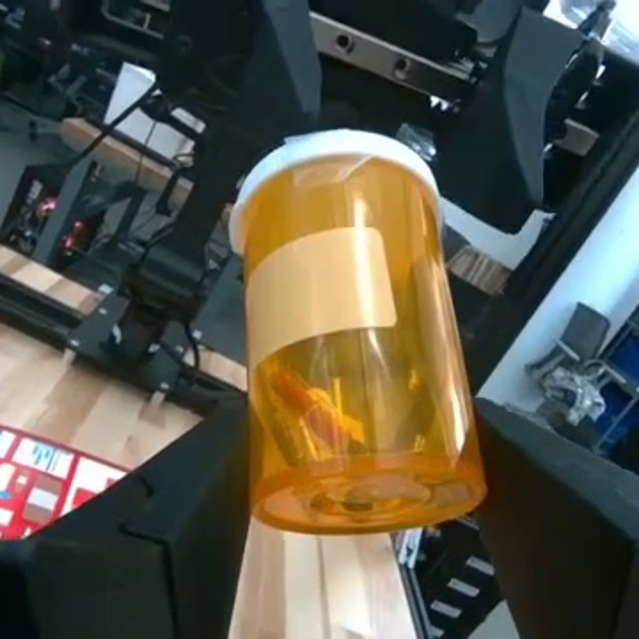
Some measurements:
Prompt: Depth of the orange pill bottle from the viewer? Roughly is fine.
Response: 9 cm

Prompt: Let me know whether the orange pill bottle exceeds 5.6 cm in width. (Y/N)
Response: N

Prompt: What is the longest dimension of the orange pill bottle? Roughly is fine.
Response: 8 cm

